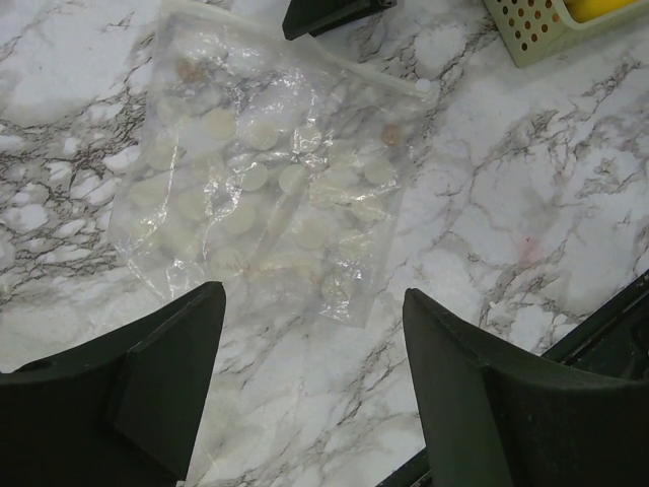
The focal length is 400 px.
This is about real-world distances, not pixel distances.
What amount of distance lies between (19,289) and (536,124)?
20.72 inches

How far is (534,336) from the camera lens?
0.406 meters

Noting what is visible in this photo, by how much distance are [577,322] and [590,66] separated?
0.299 metres

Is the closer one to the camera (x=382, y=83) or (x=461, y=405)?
(x=461, y=405)

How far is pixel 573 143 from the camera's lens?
44.4 cm

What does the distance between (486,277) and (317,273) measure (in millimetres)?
174

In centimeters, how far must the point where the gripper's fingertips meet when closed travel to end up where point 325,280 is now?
22.1

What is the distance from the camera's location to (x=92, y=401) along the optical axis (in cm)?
6.9

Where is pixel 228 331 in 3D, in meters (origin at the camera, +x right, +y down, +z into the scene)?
(-0.086, 0.073, 0.348)

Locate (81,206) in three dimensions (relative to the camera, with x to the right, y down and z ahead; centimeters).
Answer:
(-21.0, -3.6, 33.6)

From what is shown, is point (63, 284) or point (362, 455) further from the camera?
point (362, 455)

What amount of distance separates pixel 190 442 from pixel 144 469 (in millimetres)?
29

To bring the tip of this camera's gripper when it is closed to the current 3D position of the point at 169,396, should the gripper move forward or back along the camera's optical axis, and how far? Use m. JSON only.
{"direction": "back", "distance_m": 0.048}

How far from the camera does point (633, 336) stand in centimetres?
42.9

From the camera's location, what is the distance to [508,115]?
431 mm

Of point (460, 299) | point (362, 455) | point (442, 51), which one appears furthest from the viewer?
point (442, 51)

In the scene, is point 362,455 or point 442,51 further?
point 442,51

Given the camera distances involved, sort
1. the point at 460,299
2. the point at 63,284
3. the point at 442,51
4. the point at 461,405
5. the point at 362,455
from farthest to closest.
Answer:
the point at 442,51
the point at 460,299
the point at 362,455
the point at 63,284
the point at 461,405

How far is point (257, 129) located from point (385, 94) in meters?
0.137

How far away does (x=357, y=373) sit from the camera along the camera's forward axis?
0.366 metres

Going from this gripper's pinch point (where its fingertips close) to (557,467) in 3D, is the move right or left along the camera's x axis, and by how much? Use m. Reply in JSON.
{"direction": "right", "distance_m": 0.038}

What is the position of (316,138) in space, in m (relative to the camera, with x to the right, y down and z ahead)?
(-0.010, -0.106, 0.385)

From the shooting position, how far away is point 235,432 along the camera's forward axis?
339 mm

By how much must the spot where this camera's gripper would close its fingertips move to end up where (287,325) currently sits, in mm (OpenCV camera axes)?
(-29, 50, 210)

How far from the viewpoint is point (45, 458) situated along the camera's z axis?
61 mm

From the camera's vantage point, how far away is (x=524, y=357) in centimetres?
8.3

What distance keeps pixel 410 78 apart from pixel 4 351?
0.442m
